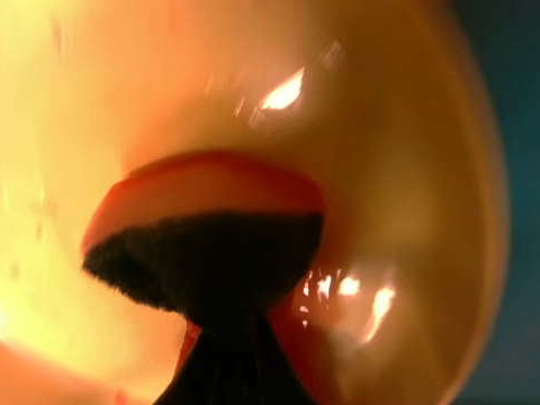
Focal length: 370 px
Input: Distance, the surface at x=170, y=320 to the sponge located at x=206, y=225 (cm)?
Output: Roughly 5.1 cm.
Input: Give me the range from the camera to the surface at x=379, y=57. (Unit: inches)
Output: Roughly 3.1 in.
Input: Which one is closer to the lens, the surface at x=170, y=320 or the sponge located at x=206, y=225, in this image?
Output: The sponge located at x=206, y=225.
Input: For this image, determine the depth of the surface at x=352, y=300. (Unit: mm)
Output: Roughly 106 mm.
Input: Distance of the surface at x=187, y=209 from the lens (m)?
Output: Roughly 0.088 m.
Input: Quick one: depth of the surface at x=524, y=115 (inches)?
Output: Roughly 3.1 in.
